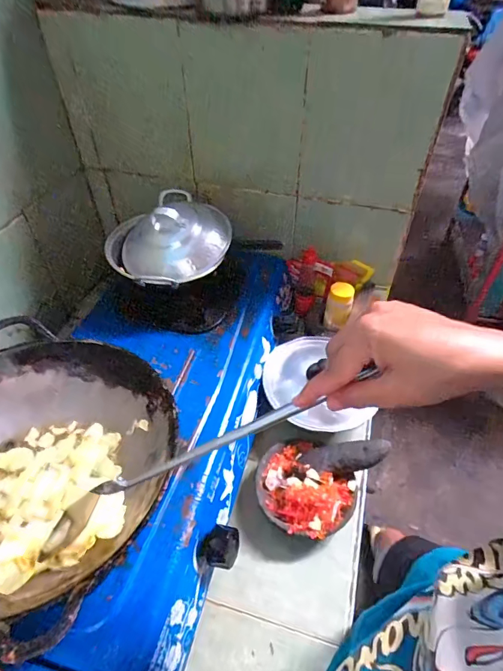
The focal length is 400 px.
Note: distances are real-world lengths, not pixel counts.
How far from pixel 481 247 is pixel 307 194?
3.762 feet

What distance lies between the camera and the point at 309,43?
0.58 meters

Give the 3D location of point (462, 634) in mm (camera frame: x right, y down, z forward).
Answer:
(116, 164, 219)

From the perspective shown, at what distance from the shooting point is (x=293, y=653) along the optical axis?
0.48 m

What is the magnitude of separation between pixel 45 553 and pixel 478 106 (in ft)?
7.75

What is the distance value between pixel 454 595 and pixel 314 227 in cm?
64.9

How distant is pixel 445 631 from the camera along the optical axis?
22.3cm

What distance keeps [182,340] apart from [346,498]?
0.35 meters

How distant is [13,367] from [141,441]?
20.0cm

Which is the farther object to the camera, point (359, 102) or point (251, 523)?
point (359, 102)

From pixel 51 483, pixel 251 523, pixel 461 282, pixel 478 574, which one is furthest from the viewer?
pixel 461 282

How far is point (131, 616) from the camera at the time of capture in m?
0.42

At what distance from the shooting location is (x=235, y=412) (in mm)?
605

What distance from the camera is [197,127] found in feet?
2.39

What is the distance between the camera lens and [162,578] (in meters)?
0.45

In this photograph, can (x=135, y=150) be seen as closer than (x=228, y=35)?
No

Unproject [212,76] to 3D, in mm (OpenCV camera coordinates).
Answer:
(-66, -433, 669)

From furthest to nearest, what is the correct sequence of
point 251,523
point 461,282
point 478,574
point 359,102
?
point 461,282 > point 359,102 > point 251,523 > point 478,574

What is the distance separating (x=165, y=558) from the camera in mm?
458

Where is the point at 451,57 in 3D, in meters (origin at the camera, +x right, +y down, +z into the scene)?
(0.306, -0.425, 0.611)

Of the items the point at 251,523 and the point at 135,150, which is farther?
the point at 135,150

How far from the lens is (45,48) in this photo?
0.68m

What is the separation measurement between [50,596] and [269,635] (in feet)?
0.94
